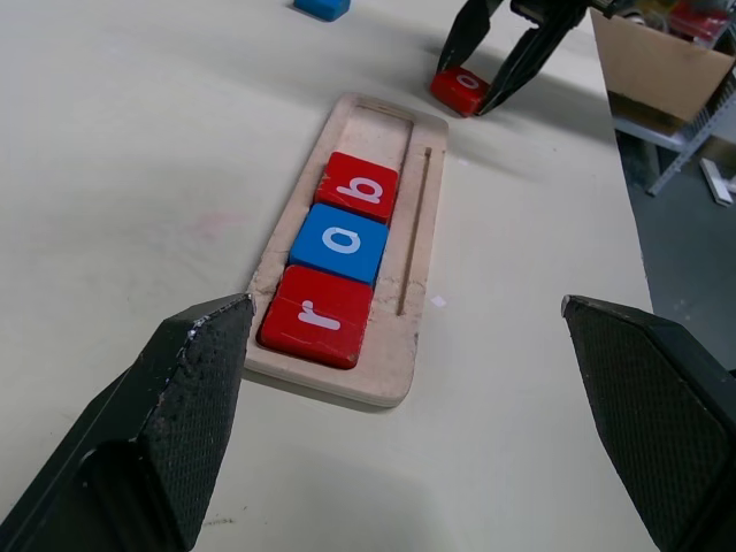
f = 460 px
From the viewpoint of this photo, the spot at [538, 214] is 9.0 inches away.
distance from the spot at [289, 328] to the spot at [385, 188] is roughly 3.3 inches
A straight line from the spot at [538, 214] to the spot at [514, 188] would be 0.8 inches long.
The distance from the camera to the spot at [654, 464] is 2.8 inches.
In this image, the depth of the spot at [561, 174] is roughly 10.2 inches.
